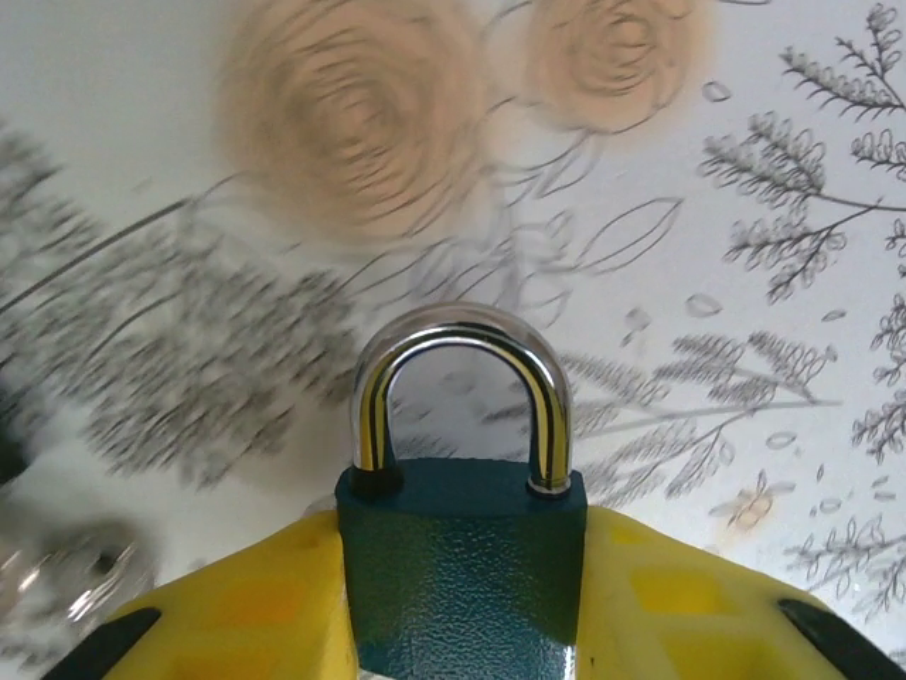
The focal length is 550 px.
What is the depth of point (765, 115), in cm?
9.5
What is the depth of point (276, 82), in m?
0.081
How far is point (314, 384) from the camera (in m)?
0.094
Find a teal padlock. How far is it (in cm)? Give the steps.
Pixel: (463, 548)
Opposite edges: (336, 491), (583, 491)
Size in pixels = 583 − 336 = 247 px
True size ≈ 3.7 cm
Depth = focal length × true size ÷ size in pixels = 550 × 3.7 ÷ 247 = 8.2 cm
